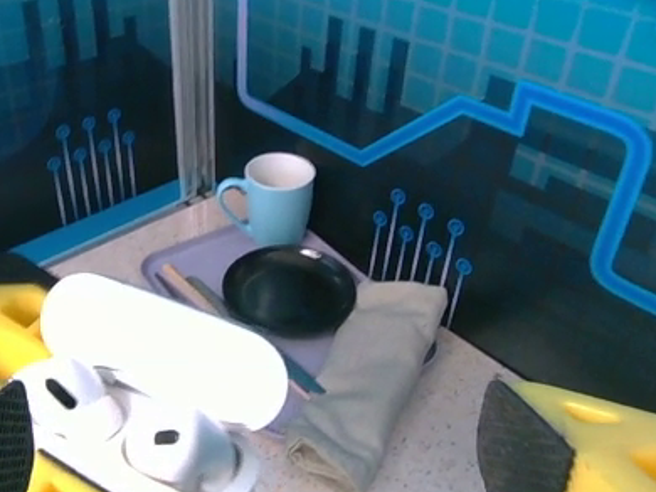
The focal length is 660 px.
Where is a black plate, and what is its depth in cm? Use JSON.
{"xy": [288, 290], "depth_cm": 75.3}
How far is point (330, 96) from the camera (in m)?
0.75
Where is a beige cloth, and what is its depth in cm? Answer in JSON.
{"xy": [337, 440], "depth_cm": 56.3}
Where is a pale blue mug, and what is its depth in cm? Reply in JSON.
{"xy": [278, 184], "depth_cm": 81.6}
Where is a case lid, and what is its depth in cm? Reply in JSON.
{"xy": [177, 352], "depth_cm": 14.2}
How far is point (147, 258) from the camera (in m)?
0.80
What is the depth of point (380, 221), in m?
0.75
